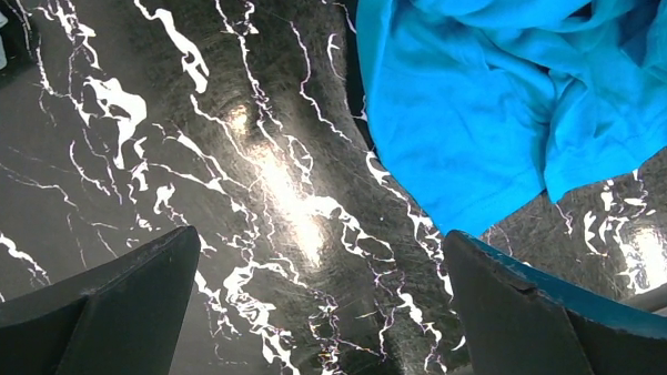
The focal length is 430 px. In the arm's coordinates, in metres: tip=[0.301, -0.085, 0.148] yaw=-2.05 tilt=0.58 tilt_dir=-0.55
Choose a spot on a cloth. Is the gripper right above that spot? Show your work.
Cloth: at (518, 34)
Where the gripper would land: (312, 153)
Error right in the picture: about 0.120 m
Error up in the picture: about 0.076 m
Picture right, in the arm's axes = (cos(yaw), sin(yaw)) = (cos(-2.05), sin(-2.05)) = (-0.461, -0.887)
Picture up, in the arm's axes = (-sin(yaw), cos(yaw)) = (0.887, -0.461)
Move = error right * picture right + error up * picture up = 0.120 * (-0.461, -0.887) + 0.076 * (0.887, -0.461) = (0.012, -0.141) m
Target = tip + move = (0.301, -0.085) + (0.012, -0.141) = (0.313, -0.226) m
Distance to move = sqrt(0.012^2 + (-0.141)^2) = 0.142 m
Lined up (within 0.02 m)? 0.142 >= 0.02, so no
